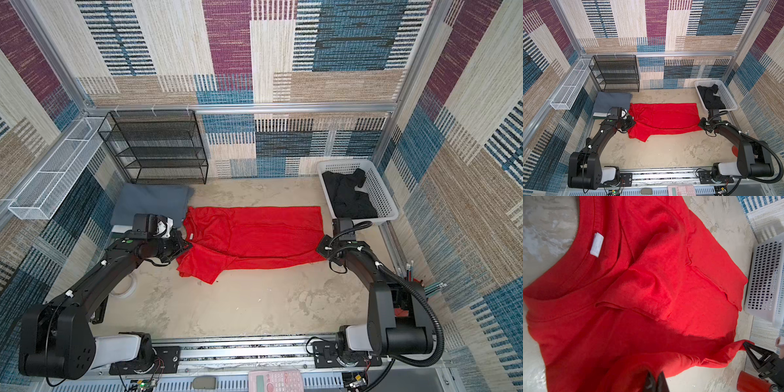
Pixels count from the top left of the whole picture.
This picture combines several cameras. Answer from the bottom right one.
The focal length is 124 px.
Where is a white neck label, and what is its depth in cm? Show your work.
Position in the image: (597, 245)
Edges: (594, 255), (600, 234)
Size in pixels = sqrt((600 - 594)^2 + (255 - 234)^2) = 22 px
True size ≈ 2.6 cm
Depth = focal length * true size / size in pixels = 124 * 2.6 / 22 = 14.7 cm
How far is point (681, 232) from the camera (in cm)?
21.6
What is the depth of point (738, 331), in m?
0.526
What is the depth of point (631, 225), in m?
0.183
